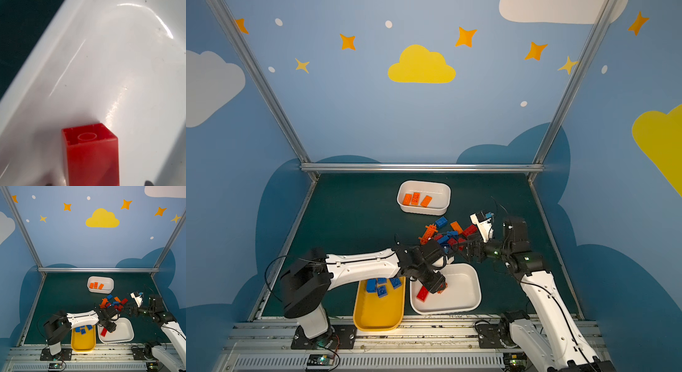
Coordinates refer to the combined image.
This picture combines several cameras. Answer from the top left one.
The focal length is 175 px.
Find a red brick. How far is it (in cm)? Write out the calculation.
Location: (88, 162)
Opposite edges: (66, 170), (118, 163)
Span in pixels = √((118 - 66)² + (170 - 163)²) = 52 px
Actual span ≈ 3.2 cm
Distance = focal length · actual span / span in pixels = 175 · 3.2 / 52 = 10.8 cm
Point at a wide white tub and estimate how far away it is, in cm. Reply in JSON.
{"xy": [175, 54], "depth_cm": 14.7}
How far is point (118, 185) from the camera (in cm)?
11.0
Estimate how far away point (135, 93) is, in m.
0.142
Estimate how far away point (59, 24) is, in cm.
6.3
